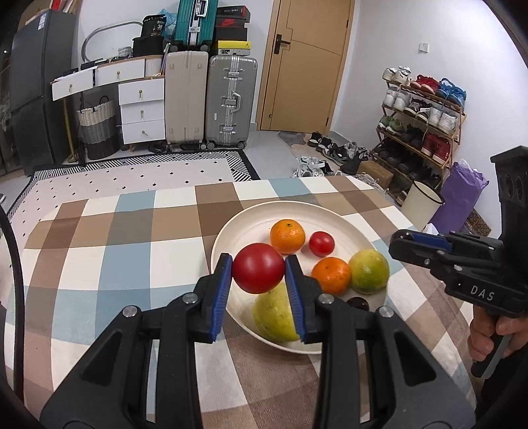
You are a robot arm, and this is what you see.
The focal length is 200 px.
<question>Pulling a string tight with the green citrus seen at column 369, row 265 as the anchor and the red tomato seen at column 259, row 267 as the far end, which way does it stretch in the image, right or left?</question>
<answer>left</answer>
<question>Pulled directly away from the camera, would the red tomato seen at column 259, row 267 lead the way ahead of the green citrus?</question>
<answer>no</answer>
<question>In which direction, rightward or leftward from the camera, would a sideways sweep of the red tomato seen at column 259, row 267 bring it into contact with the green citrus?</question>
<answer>rightward</answer>
